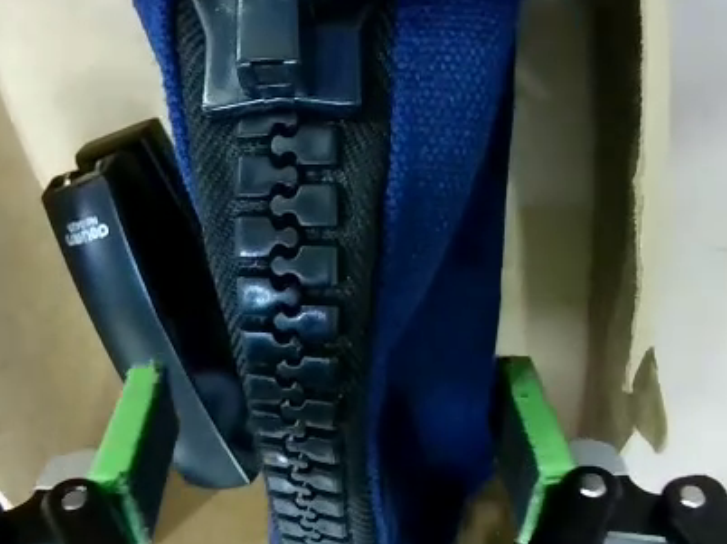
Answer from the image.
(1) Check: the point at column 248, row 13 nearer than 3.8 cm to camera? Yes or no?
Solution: No.
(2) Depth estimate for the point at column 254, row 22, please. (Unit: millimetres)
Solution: 72
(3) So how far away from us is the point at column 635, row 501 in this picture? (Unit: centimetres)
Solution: 9.9
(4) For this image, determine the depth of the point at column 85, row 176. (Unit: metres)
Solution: 0.172
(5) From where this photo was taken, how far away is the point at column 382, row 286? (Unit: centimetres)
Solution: 9.2
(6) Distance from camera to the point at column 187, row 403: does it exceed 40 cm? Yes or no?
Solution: No.
